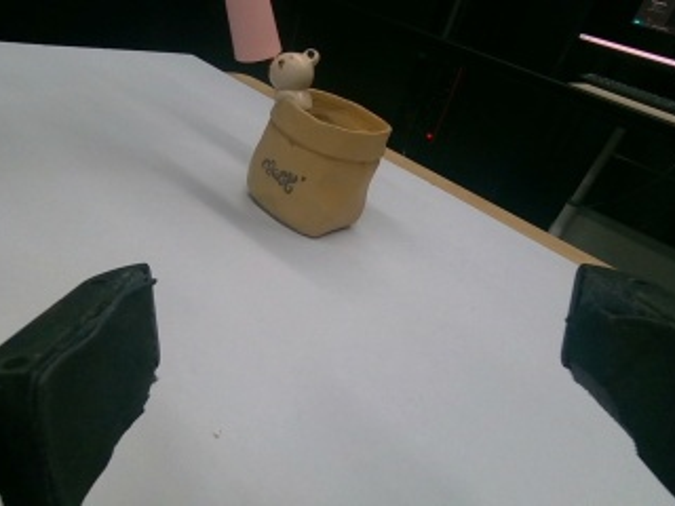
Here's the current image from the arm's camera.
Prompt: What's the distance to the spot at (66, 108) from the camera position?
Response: About 36.4 cm.

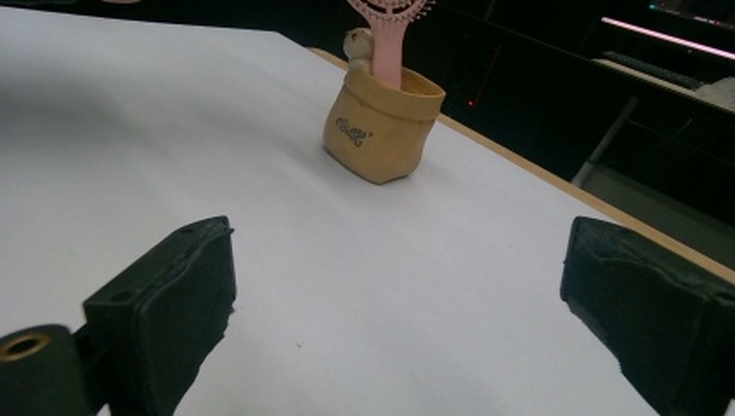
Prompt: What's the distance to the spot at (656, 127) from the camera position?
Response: About 140.3 cm.

